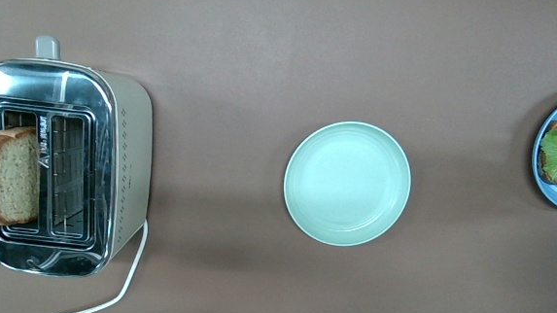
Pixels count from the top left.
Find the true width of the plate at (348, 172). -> 20.0 cm, roughly.
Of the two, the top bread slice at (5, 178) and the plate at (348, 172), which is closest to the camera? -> The top bread slice is closer to the camera.
